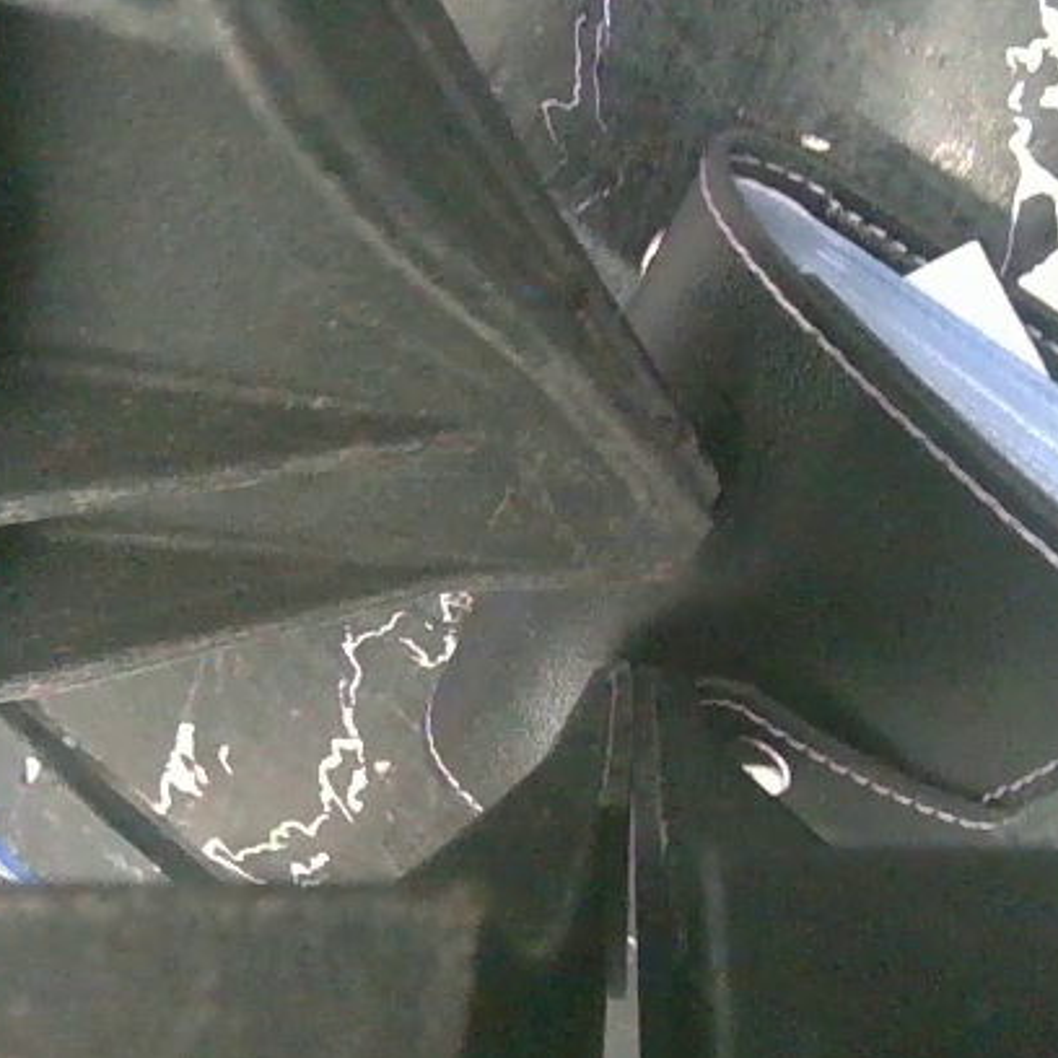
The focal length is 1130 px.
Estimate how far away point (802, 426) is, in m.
0.119
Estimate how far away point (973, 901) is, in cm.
3.3
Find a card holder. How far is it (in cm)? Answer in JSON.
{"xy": [906, 610], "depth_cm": 12.2}
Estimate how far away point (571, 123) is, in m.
0.145
